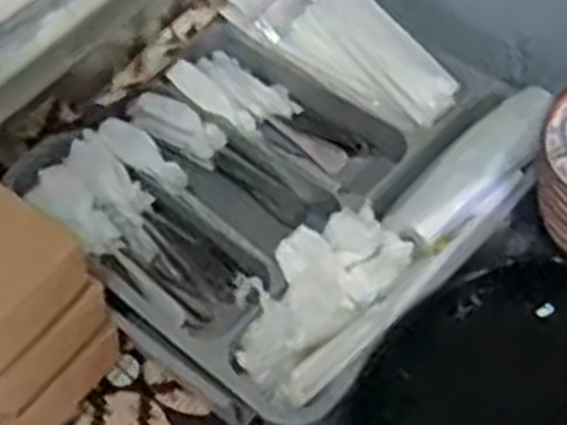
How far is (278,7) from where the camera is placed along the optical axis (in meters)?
0.85

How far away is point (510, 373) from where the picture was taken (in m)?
0.69

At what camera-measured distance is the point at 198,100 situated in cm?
82.9

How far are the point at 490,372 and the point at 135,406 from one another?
0.828ft

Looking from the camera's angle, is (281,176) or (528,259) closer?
(528,259)

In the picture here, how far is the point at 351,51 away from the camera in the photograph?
81.8cm

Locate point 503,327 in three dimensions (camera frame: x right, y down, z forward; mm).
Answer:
(150, 78, 696)

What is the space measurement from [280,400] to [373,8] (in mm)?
352

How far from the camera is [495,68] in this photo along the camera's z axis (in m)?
0.91

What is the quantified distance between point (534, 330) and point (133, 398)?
0.29 meters

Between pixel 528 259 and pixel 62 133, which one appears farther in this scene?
pixel 62 133

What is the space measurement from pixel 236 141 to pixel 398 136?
0.13 m

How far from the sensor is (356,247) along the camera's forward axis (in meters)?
0.69

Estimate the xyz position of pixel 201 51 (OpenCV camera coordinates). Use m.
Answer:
(-0.071, -0.139, 0.872)

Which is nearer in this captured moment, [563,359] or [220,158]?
[563,359]

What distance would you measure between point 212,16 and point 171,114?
10.3cm

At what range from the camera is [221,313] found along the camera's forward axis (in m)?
0.75

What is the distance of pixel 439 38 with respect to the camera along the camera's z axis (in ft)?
3.04

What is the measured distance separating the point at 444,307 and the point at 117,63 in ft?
1.18

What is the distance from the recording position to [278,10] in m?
0.85

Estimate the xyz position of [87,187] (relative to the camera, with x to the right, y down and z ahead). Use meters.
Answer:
(-0.153, -0.020, 0.796)
